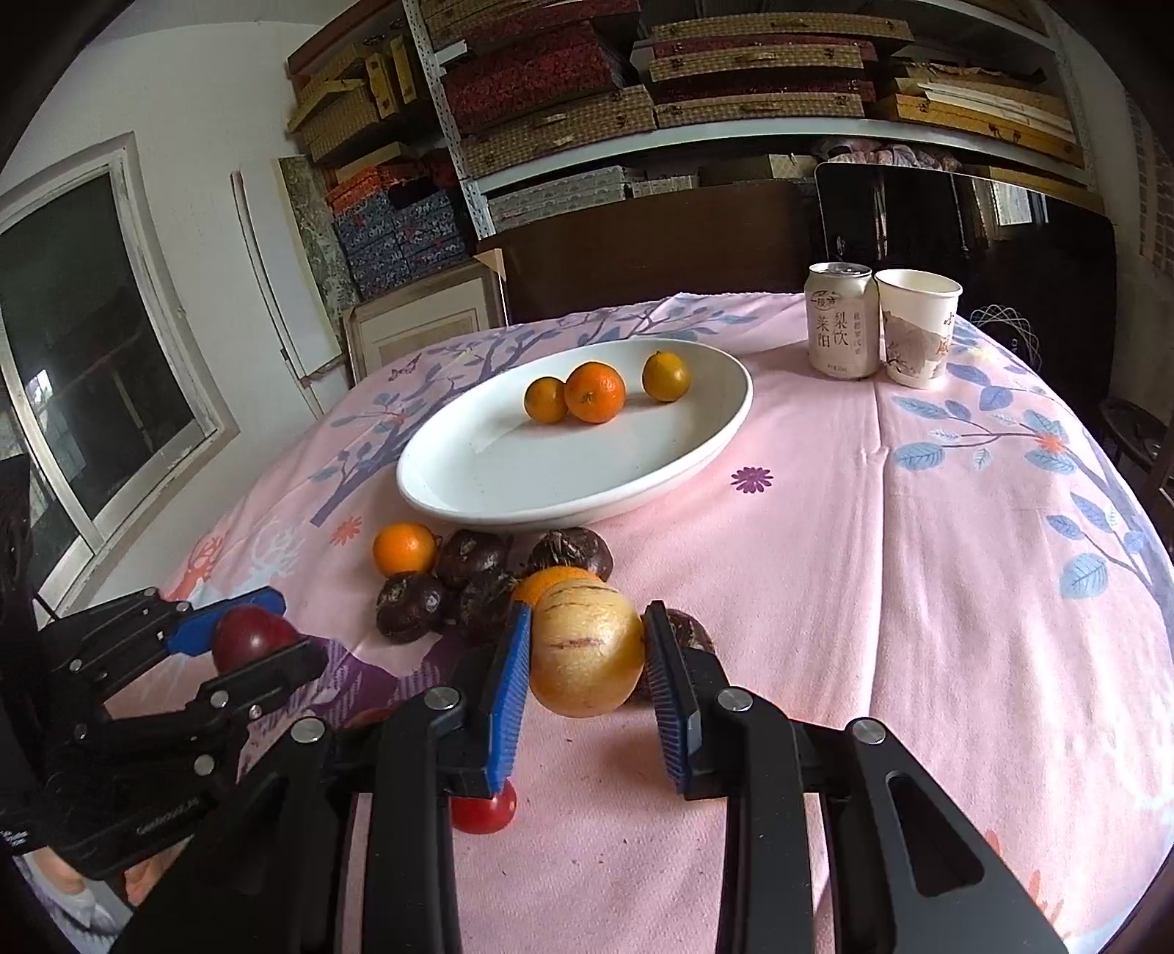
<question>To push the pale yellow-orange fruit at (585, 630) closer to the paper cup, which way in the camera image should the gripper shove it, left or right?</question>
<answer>right</answer>
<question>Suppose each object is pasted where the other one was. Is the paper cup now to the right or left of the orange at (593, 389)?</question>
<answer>left</answer>
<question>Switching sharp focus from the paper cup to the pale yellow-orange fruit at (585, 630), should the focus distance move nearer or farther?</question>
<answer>nearer</answer>
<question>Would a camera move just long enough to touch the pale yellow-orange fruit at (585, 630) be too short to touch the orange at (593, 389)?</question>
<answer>yes</answer>
